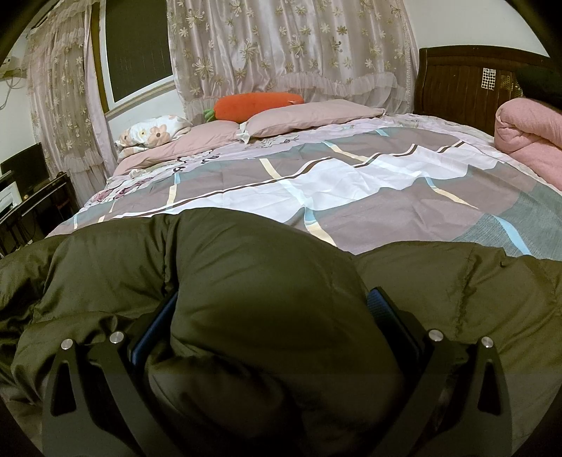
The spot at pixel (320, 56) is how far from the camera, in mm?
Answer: 978 millimeters
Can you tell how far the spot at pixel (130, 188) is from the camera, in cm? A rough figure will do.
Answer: 58 centimeters
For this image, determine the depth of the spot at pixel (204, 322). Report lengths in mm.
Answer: 72 millimeters
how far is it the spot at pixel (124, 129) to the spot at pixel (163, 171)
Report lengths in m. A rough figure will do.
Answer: 0.85 meters
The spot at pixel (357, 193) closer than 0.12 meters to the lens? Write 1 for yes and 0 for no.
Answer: 0
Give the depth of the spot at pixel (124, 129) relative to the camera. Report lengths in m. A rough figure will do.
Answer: 1.06 meters
